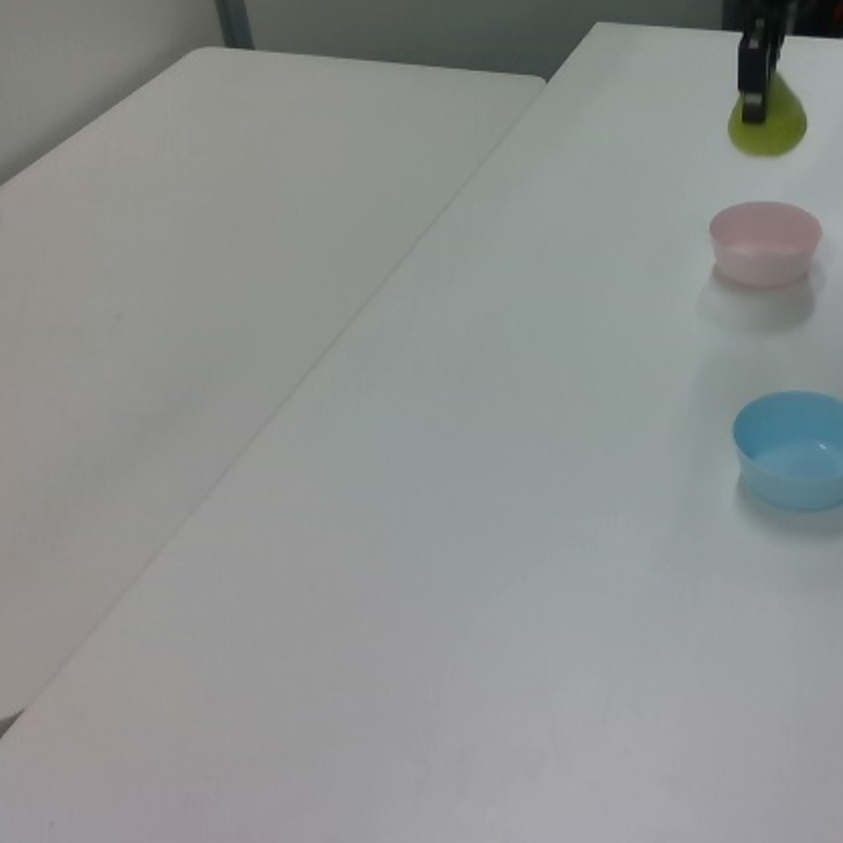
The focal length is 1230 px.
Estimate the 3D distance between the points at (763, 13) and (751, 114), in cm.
10.7
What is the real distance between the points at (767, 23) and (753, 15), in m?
0.015
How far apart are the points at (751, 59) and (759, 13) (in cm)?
4.3
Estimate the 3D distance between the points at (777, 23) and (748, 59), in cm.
5.3
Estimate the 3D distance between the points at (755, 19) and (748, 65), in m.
0.043
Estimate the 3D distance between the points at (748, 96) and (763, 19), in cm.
8.1
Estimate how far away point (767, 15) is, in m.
1.147
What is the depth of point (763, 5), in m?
1.141
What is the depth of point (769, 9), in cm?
114.3
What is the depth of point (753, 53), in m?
1.143
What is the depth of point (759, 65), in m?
1.152
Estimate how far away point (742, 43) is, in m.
1.142
